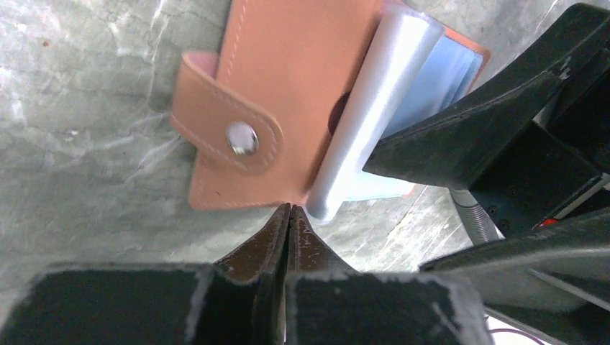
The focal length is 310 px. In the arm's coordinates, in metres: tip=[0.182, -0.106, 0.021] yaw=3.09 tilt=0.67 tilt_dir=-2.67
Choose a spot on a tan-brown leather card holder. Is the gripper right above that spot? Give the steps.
Tan-brown leather card holder: pixel (295, 44)
Going straight down, the gripper lands at: (276, 195)
Error right in the picture ~ 0.004 m
Error up in the picture ~ 0.074 m
Picture right, in the arm's axes = (cos(yaw), sin(yaw)) = (cos(3.09), sin(3.09)) = (-0.999, 0.052)
Picture up, in the arm's axes = (-sin(yaw), cos(yaw)) = (-0.052, -0.999)
Move = error right * picture right + error up * picture up = 0.004 * (-0.999, 0.052) + 0.074 * (-0.052, -0.999) = (-0.008, -0.074) m
Goal = tip + move = (0.182, -0.106) + (-0.008, -0.074) = (0.174, -0.180) m
Length of the move = sqrt((-0.008)**2 + (-0.074)**2) = 0.074 m
Lined up (within 0.02 m)? 0.074 >= 0.02, so no
